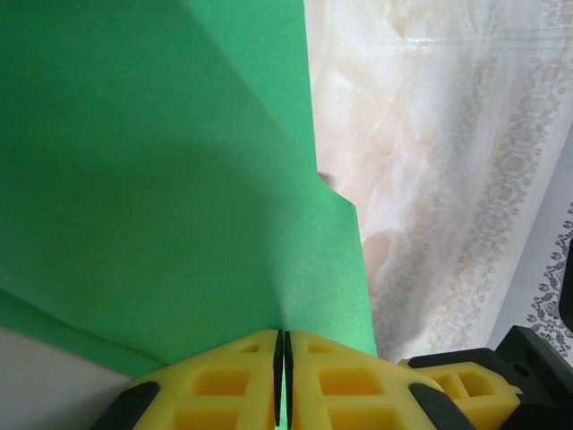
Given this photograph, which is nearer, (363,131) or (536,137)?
(363,131)

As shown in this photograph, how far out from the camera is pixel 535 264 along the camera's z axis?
632 mm

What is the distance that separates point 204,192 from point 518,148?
310 millimetres

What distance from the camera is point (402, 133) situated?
119 mm

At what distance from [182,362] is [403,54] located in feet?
0.334

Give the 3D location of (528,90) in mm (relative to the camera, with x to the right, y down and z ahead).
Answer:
(177, -91, 248)

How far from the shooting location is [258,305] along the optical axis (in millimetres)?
82

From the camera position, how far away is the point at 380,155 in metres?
0.112

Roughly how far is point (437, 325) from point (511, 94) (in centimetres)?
15.9

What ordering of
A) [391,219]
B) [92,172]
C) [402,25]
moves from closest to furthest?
[92,172] → [402,25] → [391,219]

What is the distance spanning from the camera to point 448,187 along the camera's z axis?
175 mm

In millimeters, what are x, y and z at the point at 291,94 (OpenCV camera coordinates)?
(2, -25, 72)

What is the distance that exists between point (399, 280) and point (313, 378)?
106mm

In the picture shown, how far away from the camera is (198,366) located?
7.0 cm

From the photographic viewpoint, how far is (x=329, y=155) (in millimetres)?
91

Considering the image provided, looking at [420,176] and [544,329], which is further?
[544,329]

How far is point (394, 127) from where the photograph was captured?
0.113m

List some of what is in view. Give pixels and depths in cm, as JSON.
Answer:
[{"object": "paper", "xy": [161, 178], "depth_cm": 5.7}]
